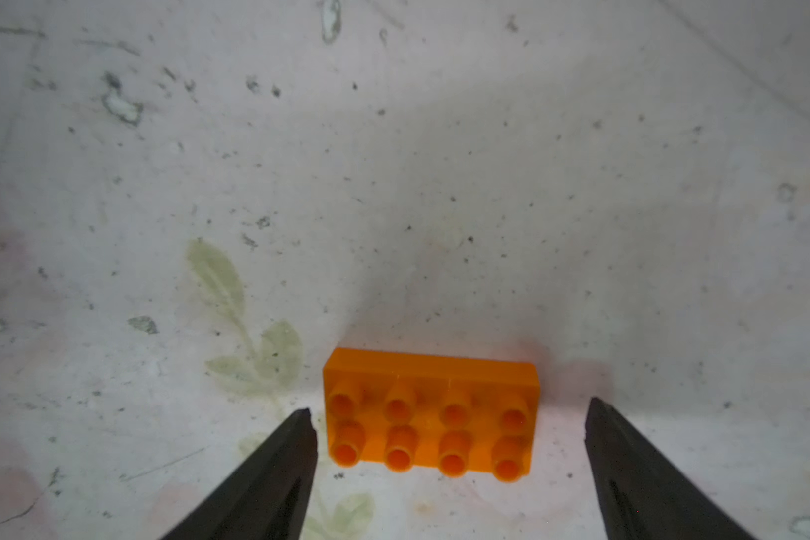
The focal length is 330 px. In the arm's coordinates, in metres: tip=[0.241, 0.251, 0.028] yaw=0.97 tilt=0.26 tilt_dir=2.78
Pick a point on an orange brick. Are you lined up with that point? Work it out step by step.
Orange brick: at (430, 411)
Going straight down, the gripper lands at: (451, 426)
Error right in the image ≈ -0.006 m
Error up in the image ≈ 0.002 m
Image right, in the arm's axes = (cos(yaw), sin(yaw)) = (cos(0.97), sin(0.97)) = (0.565, 0.825)
Image up, in the arm's axes = (-sin(yaw), cos(yaw)) = (-0.825, 0.565)
Move = error right × image right + error up × image up = -0.006 × (0.565, 0.825) + 0.002 × (-0.825, 0.565) = (-0.005, -0.004) m
Target = tip + move = (0.241, 0.251) + (-0.005, -0.004) = (0.236, 0.247) m
Length of the move = √((-0.005)² + (-0.004)²) = 0.006 m
Lined up (within 0.02 m)? 0.006 < 0.02, so yes
